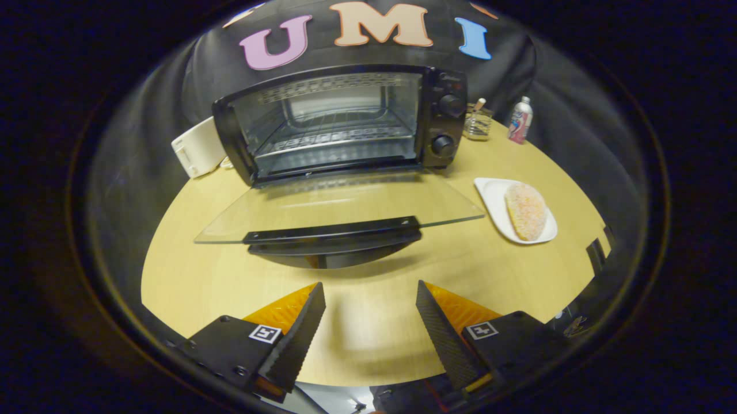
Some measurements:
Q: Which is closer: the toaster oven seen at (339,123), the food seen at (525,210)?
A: The nearer one is the food.
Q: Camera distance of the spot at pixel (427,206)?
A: Close to 250 mm.
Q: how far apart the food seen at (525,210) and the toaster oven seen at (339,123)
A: Looks like 408 mm.
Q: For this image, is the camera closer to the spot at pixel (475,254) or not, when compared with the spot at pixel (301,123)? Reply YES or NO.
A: YES
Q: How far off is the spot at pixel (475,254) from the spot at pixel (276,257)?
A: My estimate is 213 mm.
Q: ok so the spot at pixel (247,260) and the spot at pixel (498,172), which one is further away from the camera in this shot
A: That would be the spot at pixel (498,172).
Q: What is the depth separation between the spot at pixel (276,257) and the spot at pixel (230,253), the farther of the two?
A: 62 mm.
